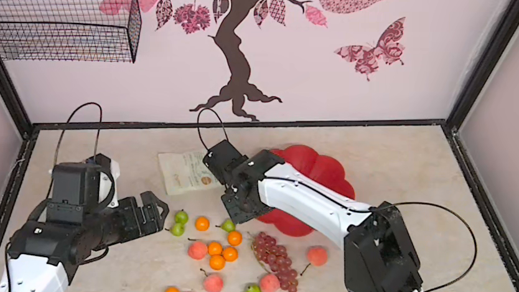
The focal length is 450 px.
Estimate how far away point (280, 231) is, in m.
0.972
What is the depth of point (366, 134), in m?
1.226
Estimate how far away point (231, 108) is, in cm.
123.9
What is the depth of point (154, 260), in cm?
98.2
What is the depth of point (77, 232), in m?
0.559
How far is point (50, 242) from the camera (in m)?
0.541
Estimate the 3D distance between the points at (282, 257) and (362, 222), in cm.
36.9
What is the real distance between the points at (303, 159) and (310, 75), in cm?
23.5
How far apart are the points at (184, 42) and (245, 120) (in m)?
0.291
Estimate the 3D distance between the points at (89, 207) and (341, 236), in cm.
34.6
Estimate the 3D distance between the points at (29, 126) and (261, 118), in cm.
64.1
